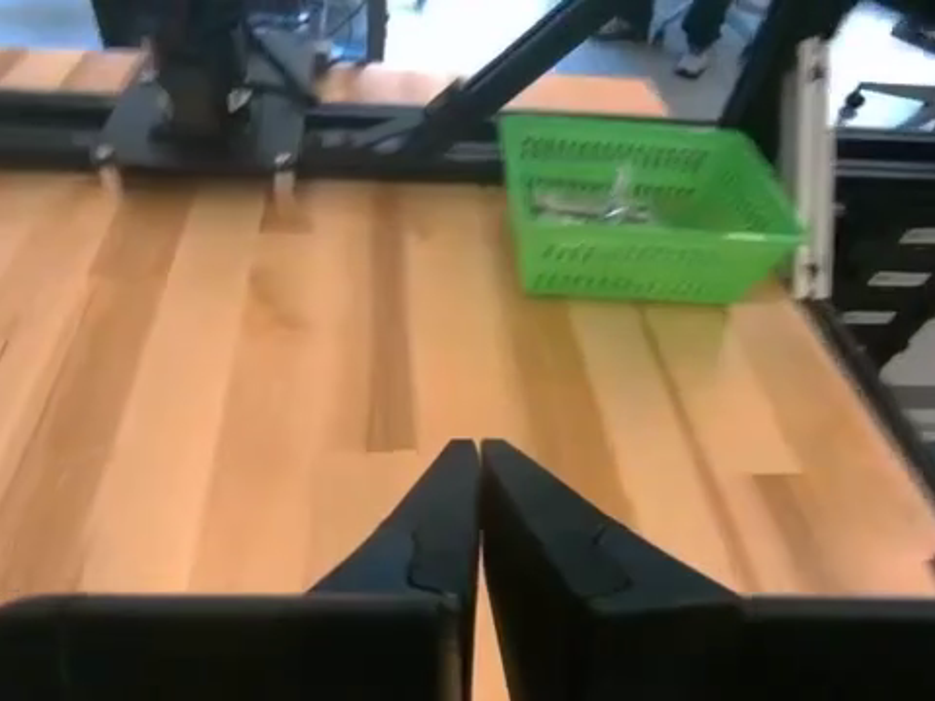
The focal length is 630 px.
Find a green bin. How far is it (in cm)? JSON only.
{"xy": [694, 256], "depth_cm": 33.3}
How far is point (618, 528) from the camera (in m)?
0.07
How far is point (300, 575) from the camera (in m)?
0.24
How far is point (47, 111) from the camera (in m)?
0.44
